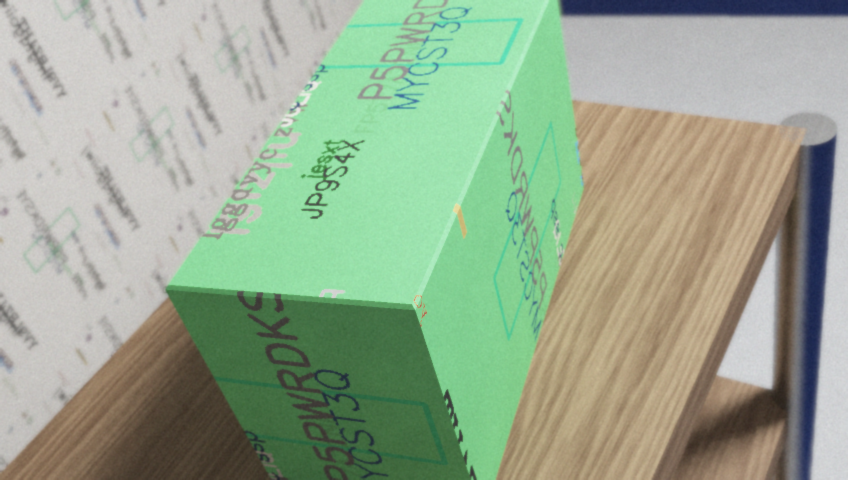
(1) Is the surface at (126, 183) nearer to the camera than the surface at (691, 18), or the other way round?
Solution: The surface at (126, 183).
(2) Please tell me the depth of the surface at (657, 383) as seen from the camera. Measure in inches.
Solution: 9.9 inches.
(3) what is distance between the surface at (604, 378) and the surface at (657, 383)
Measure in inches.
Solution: 0.6 inches.
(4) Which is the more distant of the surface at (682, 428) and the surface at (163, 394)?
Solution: The surface at (163, 394).
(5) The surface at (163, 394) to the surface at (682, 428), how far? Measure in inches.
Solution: 6.0 inches.
